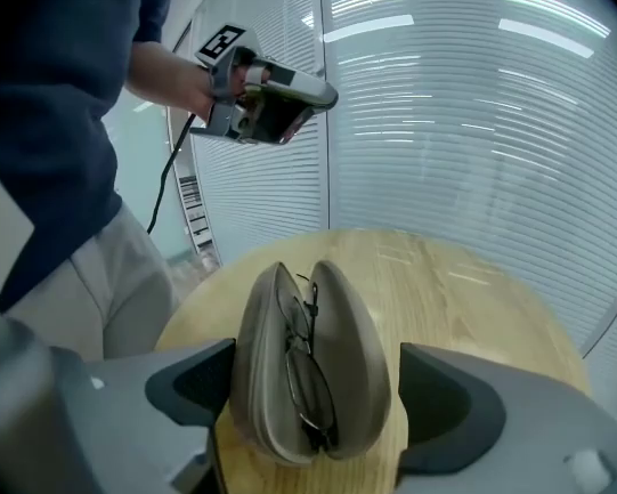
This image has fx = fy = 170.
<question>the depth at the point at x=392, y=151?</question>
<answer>That's 0.40 m.</answer>
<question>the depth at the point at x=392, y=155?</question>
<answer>That's 0.41 m.</answer>
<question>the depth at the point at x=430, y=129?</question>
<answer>That's 0.32 m.</answer>
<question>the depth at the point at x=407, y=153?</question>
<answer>That's 0.38 m.</answer>
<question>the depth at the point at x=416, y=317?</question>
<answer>That's 0.18 m.</answer>
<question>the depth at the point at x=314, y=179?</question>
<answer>That's 0.57 m.</answer>
